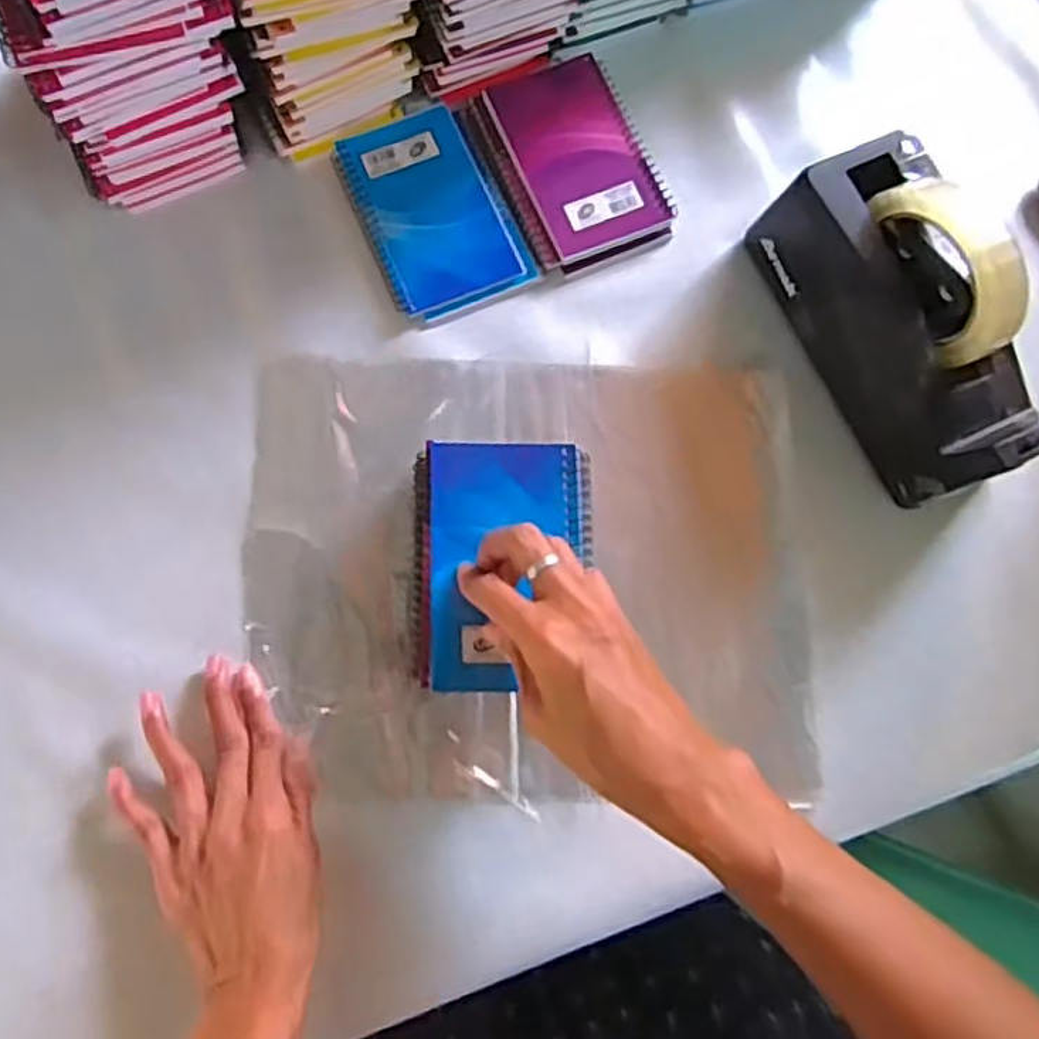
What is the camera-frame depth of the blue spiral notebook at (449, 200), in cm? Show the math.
Edges: (393, 122), (476, 305)
Actual size across the view ≈ 13.1 cm
Size in pixels = sqrt((476 - 393)^2 + (305 - 122)^2) = 201 px
Focal length ≈ 850 px
Depth = focal length * actual size / size in pixels = 850 * 13.1 / 201 = 55.4 cm
